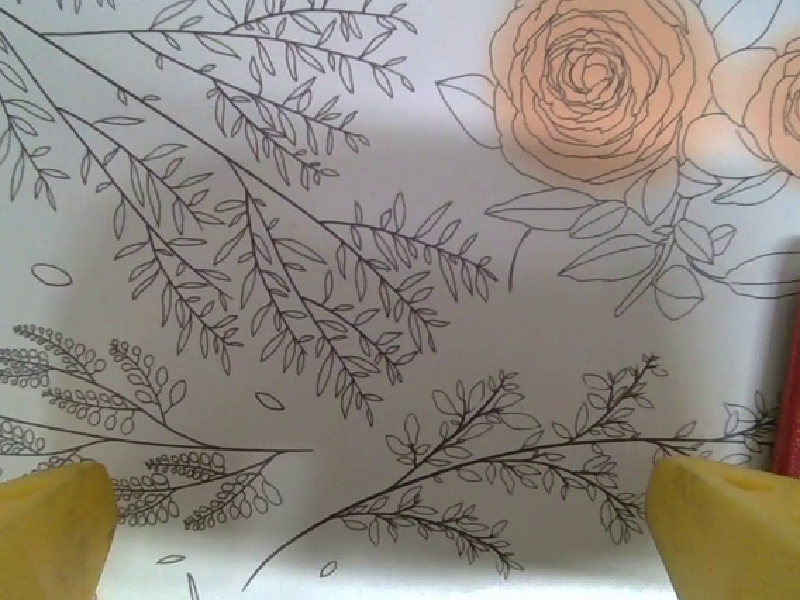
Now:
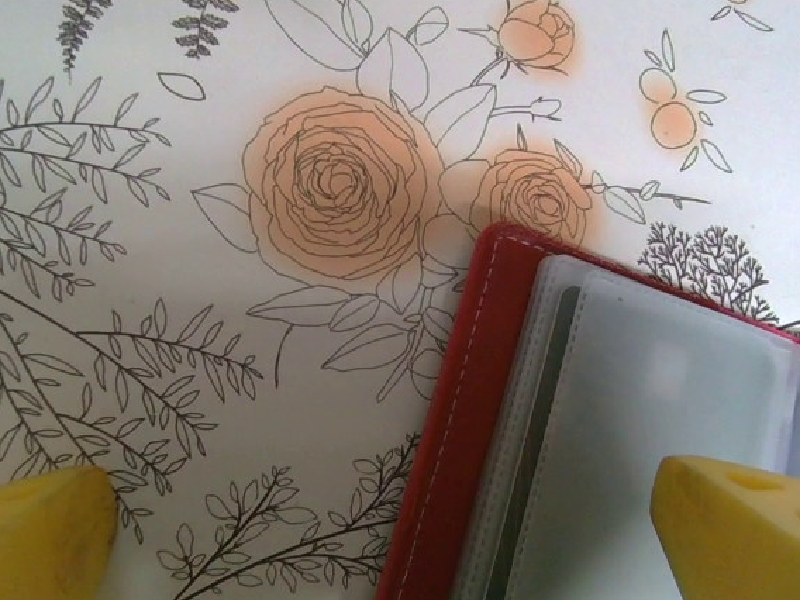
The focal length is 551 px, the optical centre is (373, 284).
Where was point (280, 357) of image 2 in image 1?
[516, 260]
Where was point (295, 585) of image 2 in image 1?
[513, 487]
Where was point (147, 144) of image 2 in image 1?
[393, 31]
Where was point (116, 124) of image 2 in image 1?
[364, 10]
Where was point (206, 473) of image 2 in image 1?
[435, 369]
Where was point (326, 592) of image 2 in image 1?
[543, 499]
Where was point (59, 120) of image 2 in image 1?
[311, 7]
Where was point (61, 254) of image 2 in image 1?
[309, 143]
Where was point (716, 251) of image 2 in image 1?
out of view
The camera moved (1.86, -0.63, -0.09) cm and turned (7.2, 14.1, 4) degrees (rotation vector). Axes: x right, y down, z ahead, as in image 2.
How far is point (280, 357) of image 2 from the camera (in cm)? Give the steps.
In image 1: (516, 260)
Lens distortion: small
With the camera's turn undone = (516, 260) rotated by (-7.2, -14.1, -4) degrees = (378, 324)
Shift in x = 378 − 280 = 98 px
Pixels from centre = 378 − 373 = 5 px
Depth = (focal length × move right − pixels from centre × move ahead) / shift = (551 × 1.86 − 5 × (-0.09)) / 98 = (1024.86 − (-0.45)) / 98 = 1025.31 / 98 = 10.5 cm
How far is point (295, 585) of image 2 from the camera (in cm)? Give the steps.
In image 1: (513, 487)
Lens distortion: small
With the camera's turn undone = (513, 487) rotated by (-7.2, -14.1, -4) degrees = (395, 555)
Shift in x = 395 − 295 = 100 px
Pixels from centre = 395 − 373 = 22 px
Depth = (focal length × move right − pixels from centre × move ahead) / shift = (551 × 1.86 − 22 × (-0.09)) / 100 = (1024.86 − (-1.98)) / 100 = 1026.84 / 100 = 10.3 cm
